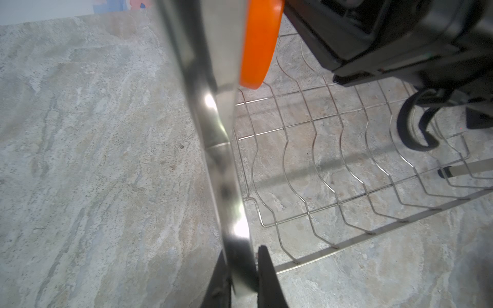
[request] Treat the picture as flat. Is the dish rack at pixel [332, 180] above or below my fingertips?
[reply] The dish rack at pixel [332, 180] appears above the fingertips in the picture.
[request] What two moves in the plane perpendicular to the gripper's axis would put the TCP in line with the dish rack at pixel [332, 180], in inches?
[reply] Move the gripper 4.9in to the right and 1.6in down.
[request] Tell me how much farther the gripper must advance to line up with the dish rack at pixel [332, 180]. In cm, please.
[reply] That'd be 13.1cm.
